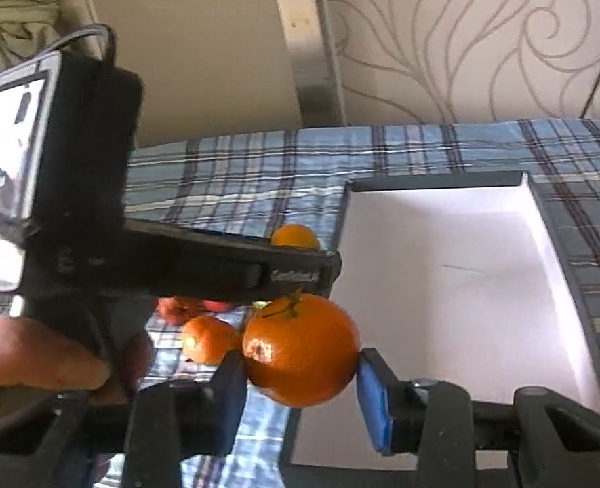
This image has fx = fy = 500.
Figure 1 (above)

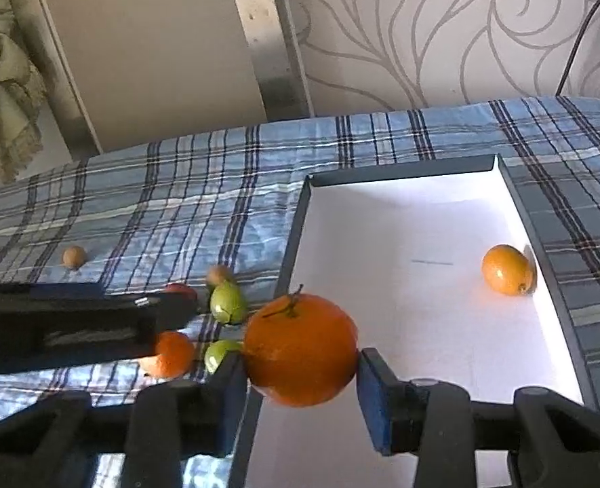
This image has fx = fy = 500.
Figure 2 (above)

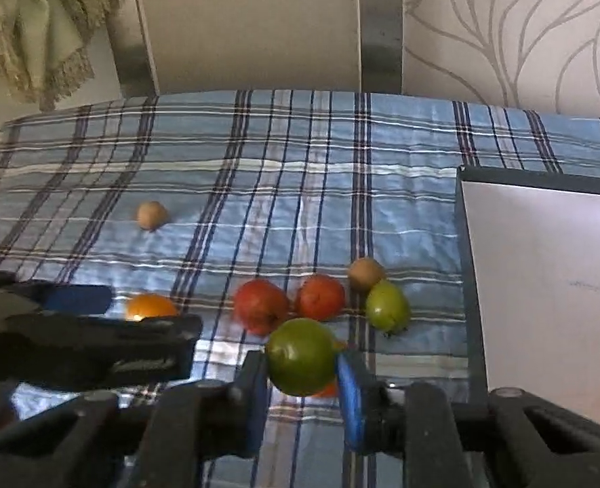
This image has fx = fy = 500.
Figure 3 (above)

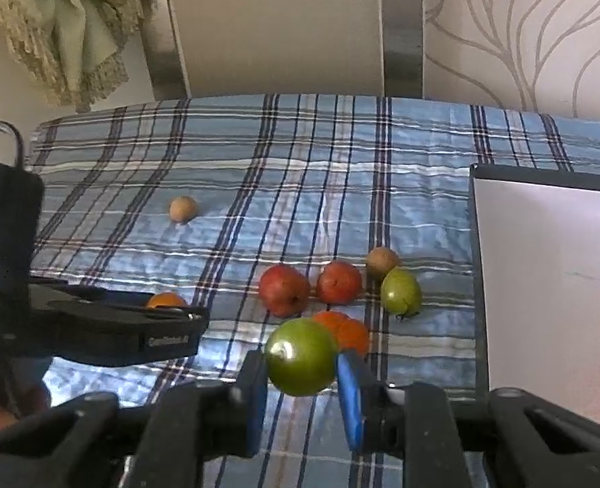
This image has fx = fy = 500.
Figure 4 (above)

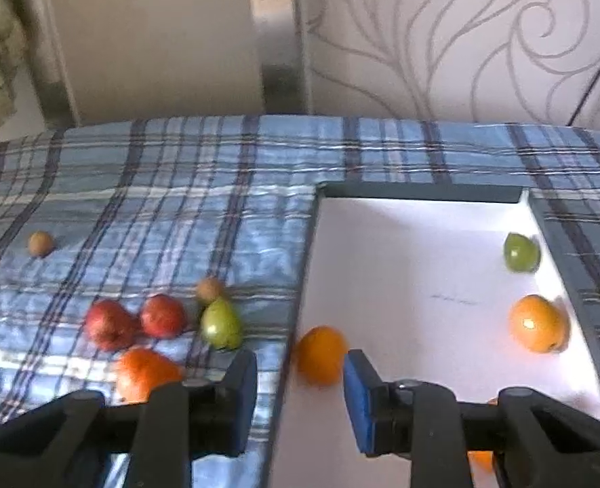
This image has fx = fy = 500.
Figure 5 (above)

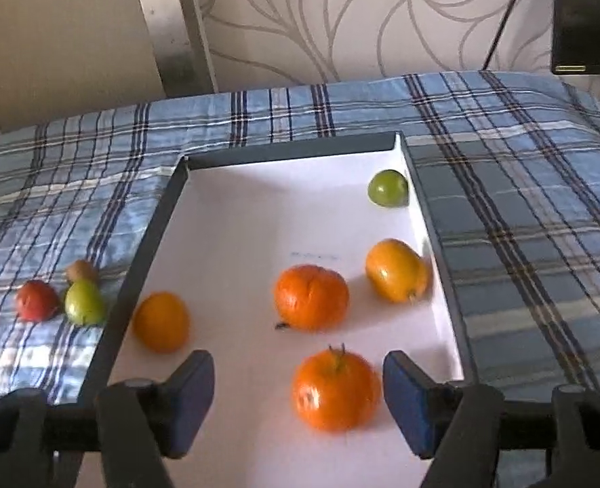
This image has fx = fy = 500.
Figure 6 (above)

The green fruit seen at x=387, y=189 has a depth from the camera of 0.347 metres.
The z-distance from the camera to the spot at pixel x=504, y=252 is 0.307 metres.
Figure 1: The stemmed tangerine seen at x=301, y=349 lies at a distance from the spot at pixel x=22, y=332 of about 0.099 metres.
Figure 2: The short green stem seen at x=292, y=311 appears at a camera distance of 0.139 metres.
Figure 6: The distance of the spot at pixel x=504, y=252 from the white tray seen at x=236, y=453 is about 0.204 metres.
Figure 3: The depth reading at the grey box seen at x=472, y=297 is 0.283 metres.
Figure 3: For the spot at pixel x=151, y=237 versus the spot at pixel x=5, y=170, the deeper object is the spot at pixel x=5, y=170.
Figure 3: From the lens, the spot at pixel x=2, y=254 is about 0.398 metres away.
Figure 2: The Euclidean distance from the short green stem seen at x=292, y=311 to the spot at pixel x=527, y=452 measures 0.080 metres.
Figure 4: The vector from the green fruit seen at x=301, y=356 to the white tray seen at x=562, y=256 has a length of 0.301 metres.
